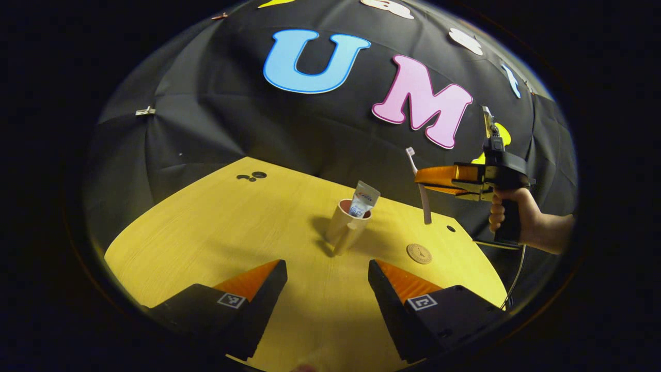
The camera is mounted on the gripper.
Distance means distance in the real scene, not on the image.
The Euclidean distance from the spot at pixel (x=401, y=125) to the spot at pixel (x=398, y=140) measures 58 millimeters.
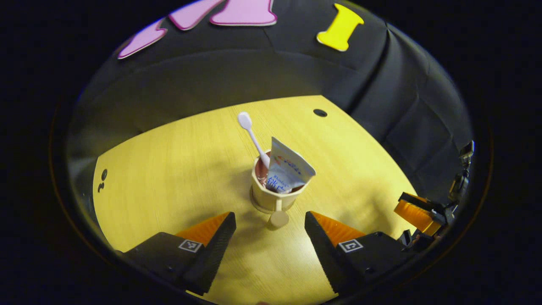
The Euclidean distance from the spot at pixel (x=216, y=94) to the spot at pixel (x=230, y=165) measures 231 millimeters.
